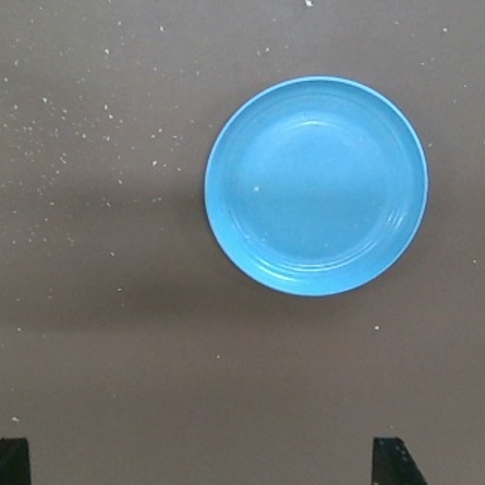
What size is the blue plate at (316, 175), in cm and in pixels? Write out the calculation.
Actual size ≈ 19.8 cm
Edges: (216, 236), (416, 136)
Size in the image = sqrt((416 - 216)^2 + (236 - 136)^2) = 224 px
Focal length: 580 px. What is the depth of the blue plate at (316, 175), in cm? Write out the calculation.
Depth = focal length * actual size / size in the image = 580 * 19.8 / 224 = 51.3 cm
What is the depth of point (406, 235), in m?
0.528
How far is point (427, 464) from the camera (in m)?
0.619
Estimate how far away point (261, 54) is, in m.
0.509
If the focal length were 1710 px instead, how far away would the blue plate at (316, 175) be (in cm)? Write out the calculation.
Depth = focal length * actual size / size in the image = 1710 * 19.8 / 224 = 151.2 cm
